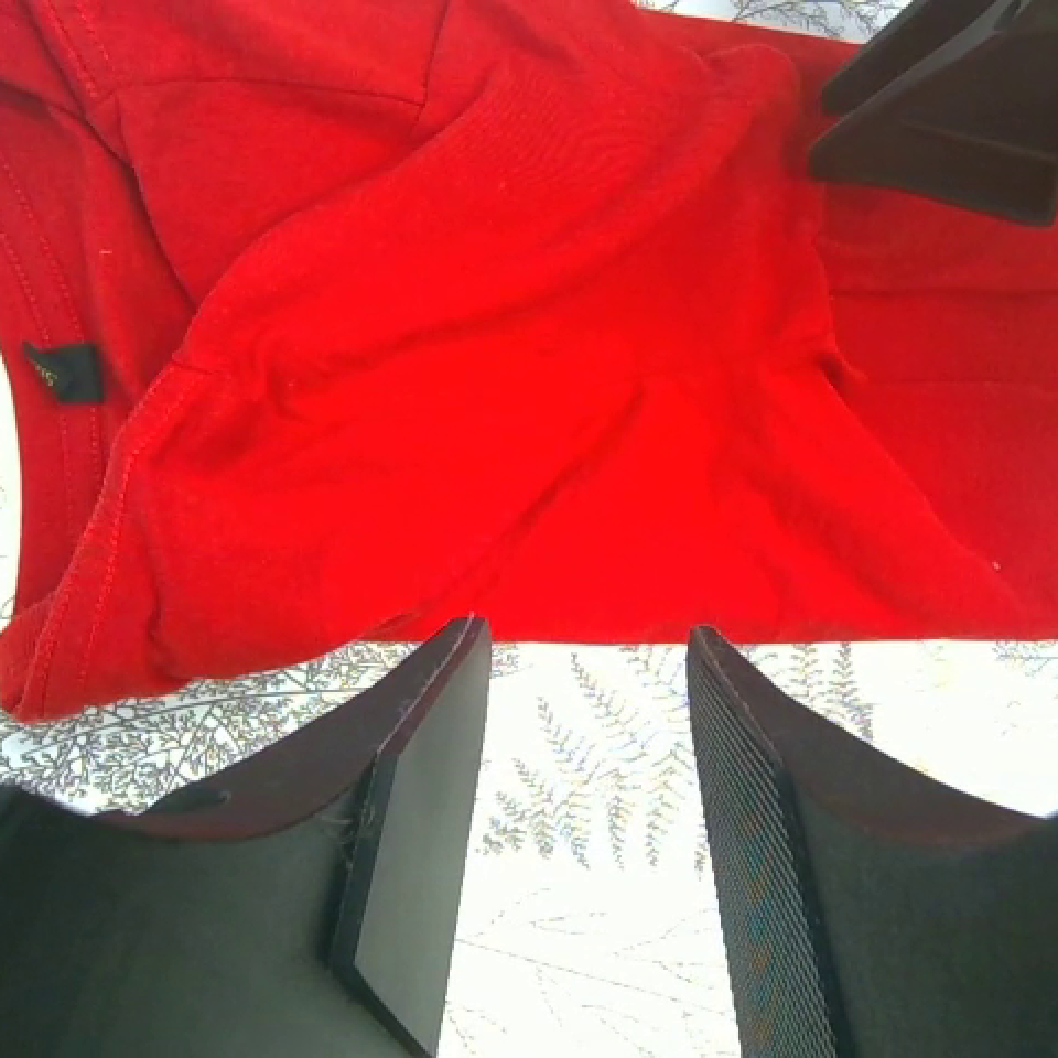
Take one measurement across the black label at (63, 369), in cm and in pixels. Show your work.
True span ≈ 1.5 cm
Edges: (63, 347), (63, 402)
Span in the image = 402 - 347 = 55 px
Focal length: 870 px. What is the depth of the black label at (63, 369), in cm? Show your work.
Distance from the camera = focal length * true span / span in the image = 870 * 1.5 / 55 = 23.7 cm
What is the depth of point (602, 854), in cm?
29.1
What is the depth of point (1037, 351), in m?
0.354
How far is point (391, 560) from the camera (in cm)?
23.3
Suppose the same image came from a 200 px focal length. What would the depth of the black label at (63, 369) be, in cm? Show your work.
Distance from the camera = focal length * true span / span in the image = 200 * 1.5 / 55 = 5.5 cm
